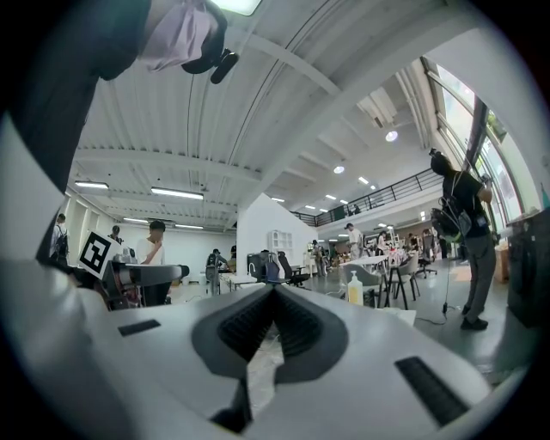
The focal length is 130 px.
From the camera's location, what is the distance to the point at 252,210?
182.93 inches

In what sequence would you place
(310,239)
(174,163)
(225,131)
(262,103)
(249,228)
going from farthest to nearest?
(310,239)
(249,228)
(174,163)
(225,131)
(262,103)

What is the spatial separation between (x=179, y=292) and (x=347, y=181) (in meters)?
9.695

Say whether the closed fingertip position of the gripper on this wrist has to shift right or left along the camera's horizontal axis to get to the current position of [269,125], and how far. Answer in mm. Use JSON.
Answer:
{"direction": "left", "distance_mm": 96}

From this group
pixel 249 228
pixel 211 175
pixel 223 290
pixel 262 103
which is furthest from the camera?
pixel 249 228

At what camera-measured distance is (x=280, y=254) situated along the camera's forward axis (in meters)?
3.284

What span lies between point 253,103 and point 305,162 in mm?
6555

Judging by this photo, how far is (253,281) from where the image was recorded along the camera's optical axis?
8.075 ft

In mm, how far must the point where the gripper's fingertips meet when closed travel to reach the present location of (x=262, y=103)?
1846

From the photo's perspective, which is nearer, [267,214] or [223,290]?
[223,290]

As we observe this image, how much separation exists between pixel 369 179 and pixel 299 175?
414.1 centimetres

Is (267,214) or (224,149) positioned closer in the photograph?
(224,149)

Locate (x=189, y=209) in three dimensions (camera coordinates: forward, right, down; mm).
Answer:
(4163, -3177, -362)

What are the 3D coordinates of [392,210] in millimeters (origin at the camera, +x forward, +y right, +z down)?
(4701, 5233, -374)

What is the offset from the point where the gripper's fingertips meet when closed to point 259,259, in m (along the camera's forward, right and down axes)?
(3.042, -0.441, 0.952)

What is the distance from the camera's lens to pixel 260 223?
15.589 ft

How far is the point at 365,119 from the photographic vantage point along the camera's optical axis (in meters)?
3.982

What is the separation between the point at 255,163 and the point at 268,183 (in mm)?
455

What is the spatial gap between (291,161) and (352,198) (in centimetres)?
732.7

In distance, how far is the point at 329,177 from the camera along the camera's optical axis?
25.681 ft

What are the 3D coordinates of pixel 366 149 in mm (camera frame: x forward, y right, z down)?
(5709, 4884, -3782)

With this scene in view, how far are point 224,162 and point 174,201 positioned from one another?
2496mm

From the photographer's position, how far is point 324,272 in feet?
16.969

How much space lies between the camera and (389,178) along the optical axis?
488.1cm

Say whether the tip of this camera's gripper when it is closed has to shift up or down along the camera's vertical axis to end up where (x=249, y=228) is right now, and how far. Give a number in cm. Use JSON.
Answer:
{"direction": "down", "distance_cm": 25.8}

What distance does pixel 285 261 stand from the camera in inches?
128.02
